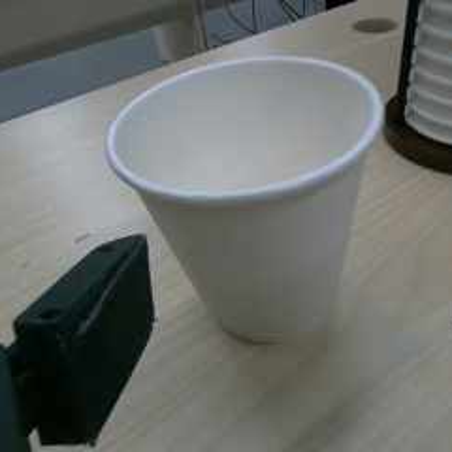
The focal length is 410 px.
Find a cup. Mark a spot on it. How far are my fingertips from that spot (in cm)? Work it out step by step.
Where the fingertips would meet: pixel (309, 253), depth ≈ 11.4 cm
Cup: pixel (240, 142), depth ≈ 17.7 cm
Forward = object depth - fingertip depth = 17.7 - 11.4 = 6.3 cm
Right of the fingertips ≈ -2.4 cm
Down from the fingertips ≈ -4.4 cm
Distance = √(forward² + right² + down²) = √(6.3² + (-2.4)² + (-4.4)²) = 8.1 cm
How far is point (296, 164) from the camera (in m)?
0.18
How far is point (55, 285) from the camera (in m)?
0.07
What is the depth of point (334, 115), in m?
0.15
